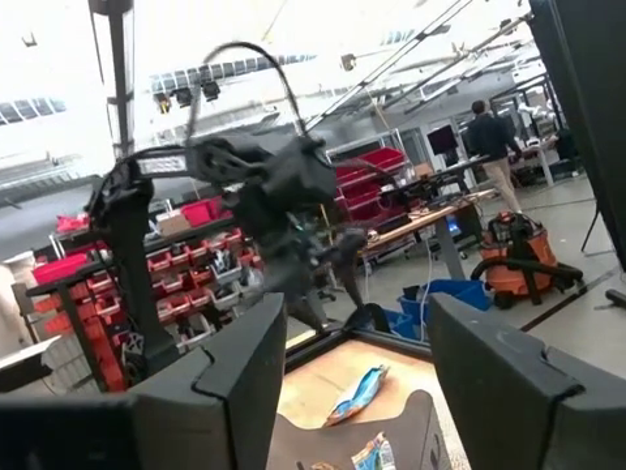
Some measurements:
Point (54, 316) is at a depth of 249 centimeters.
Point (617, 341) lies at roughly 201 centimeters from the camera.
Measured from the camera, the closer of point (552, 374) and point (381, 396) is point (552, 374).
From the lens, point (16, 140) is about 433 centimeters away.
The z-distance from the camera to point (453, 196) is 328 centimeters.
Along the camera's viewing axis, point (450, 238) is 330 centimeters out.
